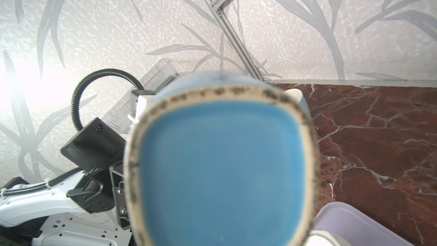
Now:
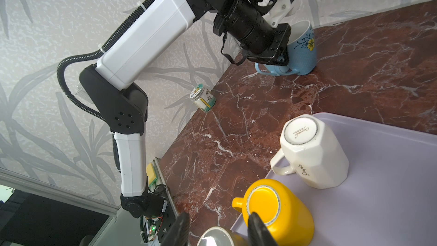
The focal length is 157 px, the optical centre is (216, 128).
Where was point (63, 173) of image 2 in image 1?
hidden
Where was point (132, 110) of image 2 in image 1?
moved
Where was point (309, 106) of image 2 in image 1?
[330, 185]
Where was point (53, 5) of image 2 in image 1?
[84, 50]
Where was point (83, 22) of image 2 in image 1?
[109, 64]
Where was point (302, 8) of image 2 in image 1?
[325, 62]
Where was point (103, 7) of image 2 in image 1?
[128, 50]
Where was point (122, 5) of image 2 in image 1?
[145, 47]
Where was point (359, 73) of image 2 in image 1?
[391, 162]
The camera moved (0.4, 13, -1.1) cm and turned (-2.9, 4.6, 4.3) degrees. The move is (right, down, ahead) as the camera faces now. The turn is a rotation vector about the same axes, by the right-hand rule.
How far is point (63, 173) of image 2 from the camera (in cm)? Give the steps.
Match in image 1: hidden, so can't triangulate
Depth ≈ 64.0 cm
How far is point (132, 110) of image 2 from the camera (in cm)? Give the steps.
Match in image 1: it moved, so can't triangulate
Depth ≈ 28.9 cm
